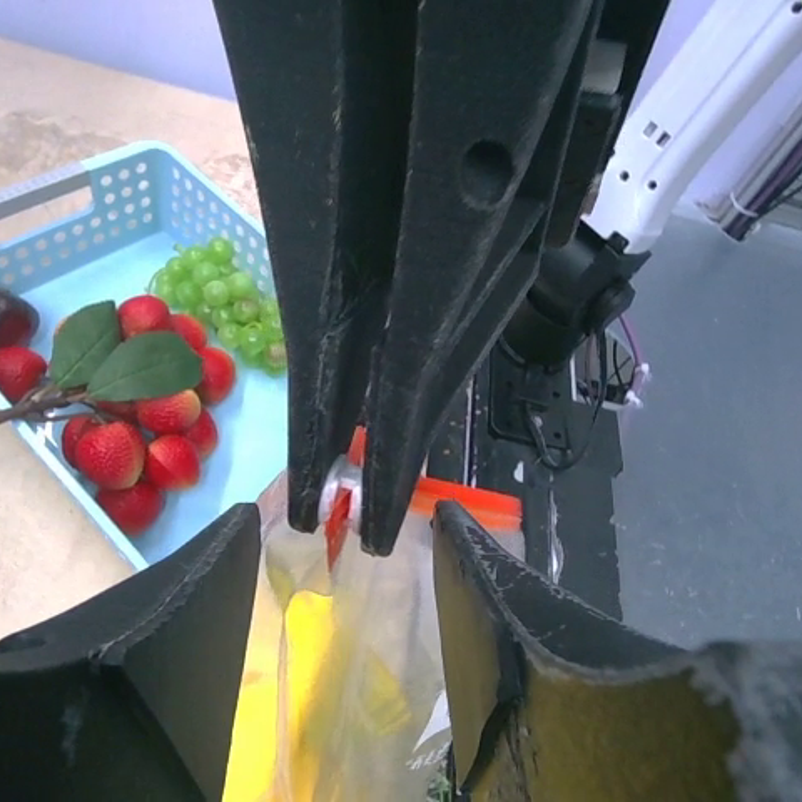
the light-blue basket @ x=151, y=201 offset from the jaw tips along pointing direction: 0.389 m
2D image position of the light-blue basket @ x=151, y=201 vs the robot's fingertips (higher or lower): higher
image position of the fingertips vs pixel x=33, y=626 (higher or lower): higher
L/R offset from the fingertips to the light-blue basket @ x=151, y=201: 0.173 m to the left
